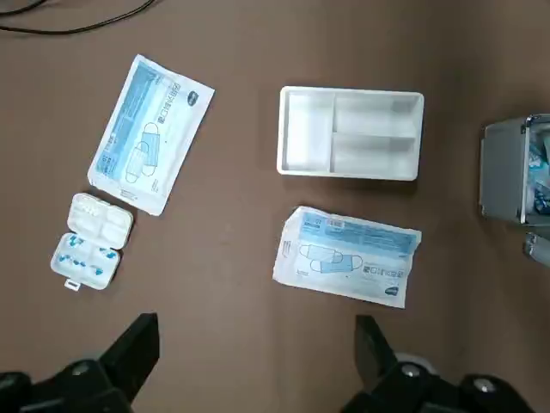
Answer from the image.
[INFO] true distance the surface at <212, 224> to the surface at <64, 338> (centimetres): 36.6
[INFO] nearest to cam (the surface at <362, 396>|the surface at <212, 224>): surface at <362, 396>
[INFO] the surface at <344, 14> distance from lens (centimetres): 56.3
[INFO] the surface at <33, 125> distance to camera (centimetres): 59.3
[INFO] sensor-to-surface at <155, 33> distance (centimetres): 57.2
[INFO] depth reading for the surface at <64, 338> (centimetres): 63.3
